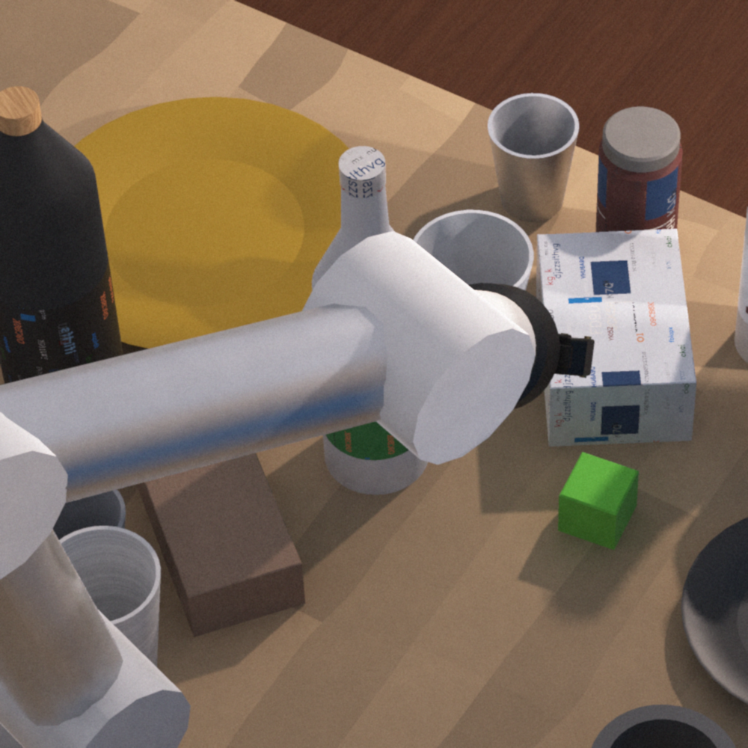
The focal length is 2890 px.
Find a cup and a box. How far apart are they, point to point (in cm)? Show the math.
Cup: at (532, 153), depth: about 223.5 cm
Box: at (628, 334), depth: about 206.0 cm
Difference in the image plane: about 15.4 cm
Depth difference = 223.5 - 206.0 = 17.5 cm
Straight-line distance = sqrt(difference in the image plane^2 + depth difference^2) = sqrt(15.4^2 + 17.5^2) = 23.3 cm
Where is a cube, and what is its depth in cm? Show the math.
Pixel: (598, 500)
Edges: (584, 539), (611, 462)
Size in pixels = sqrt((611 - 584)^2 + (539 - 462)^2) = 82 px
Actual size: about 5.8 cm
Depth = focal length * actual size / size in pixels = 2890 * 5.8 / 82 = 204.4 cm
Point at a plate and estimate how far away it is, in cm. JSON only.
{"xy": [212, 213], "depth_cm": 223.6}
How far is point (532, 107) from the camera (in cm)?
220.5
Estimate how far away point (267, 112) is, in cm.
228.8
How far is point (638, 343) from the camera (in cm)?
205.5
